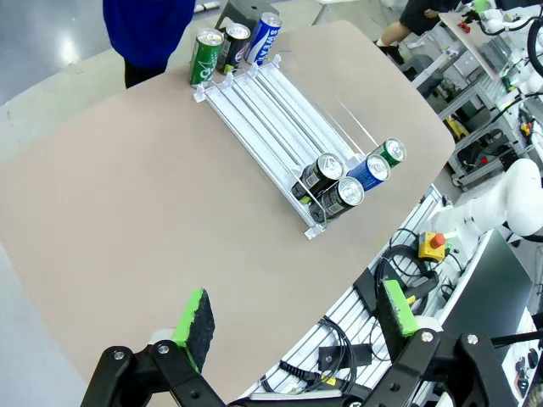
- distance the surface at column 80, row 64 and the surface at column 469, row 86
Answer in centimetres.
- 246.0 cm.
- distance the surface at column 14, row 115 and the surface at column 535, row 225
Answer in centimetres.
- 222.9 cm.
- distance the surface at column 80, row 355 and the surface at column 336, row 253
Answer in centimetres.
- 50.6 cm.
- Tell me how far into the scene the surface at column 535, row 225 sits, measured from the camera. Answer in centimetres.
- 57.6 cm.
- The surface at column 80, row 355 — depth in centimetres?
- 38.1 cm.
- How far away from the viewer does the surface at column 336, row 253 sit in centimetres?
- 60.1 cm.
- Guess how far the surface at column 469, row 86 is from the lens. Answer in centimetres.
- 163.8 cm.
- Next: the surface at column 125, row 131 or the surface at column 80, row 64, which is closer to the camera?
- The surface at column 125, row 131.
